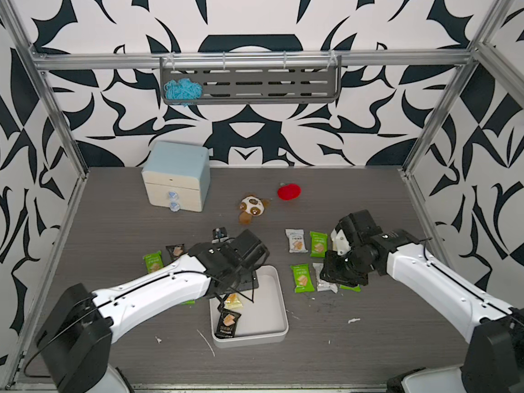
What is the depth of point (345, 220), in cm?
72.1
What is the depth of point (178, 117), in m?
1.11
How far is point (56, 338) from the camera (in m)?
0.45
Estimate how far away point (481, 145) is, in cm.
92.4
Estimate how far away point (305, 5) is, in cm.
85.2
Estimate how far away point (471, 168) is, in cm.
96.1
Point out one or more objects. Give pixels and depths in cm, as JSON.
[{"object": "green cookie packet", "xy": [301, 272], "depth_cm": 95.5}, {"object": "red plush heart", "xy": [290, 192], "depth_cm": 114.0}, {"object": "blue crochet item", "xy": [184, 90], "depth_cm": 92.5}, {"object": "brown white plush toy", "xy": [251, 205], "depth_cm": 108.2}]
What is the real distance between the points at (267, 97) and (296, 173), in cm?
37.4
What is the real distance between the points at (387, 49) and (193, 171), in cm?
63.2
